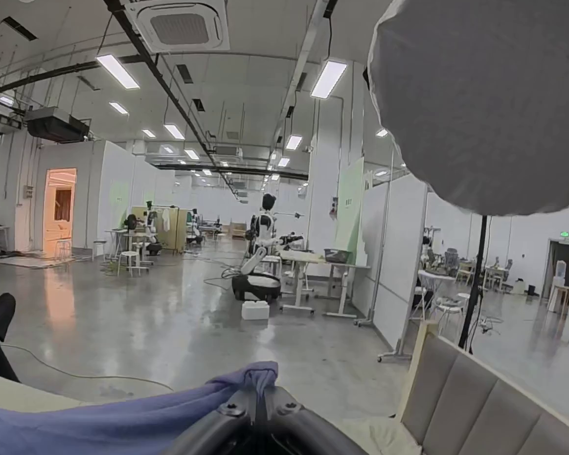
foreground pick, the spot at pixel (391, 334) vs the spot at pixel (269, 187): the spot at pixel (391, 334)
the spot at pixel (67, 208) depth from viewpoint: 5.6 meters
the spot at pixel (361, 165) or the spot at pixel (185, 283) in front: the spot at pixel (361, 165)
measured depth of the spot at pixel (178, 128): 6.8 meters
estimated depth of the spot at pixel (146, 339): 2.3 meters
true distance the spot at pixel (361, 165) to the spot at pixel (178, 128): 5.3 meters
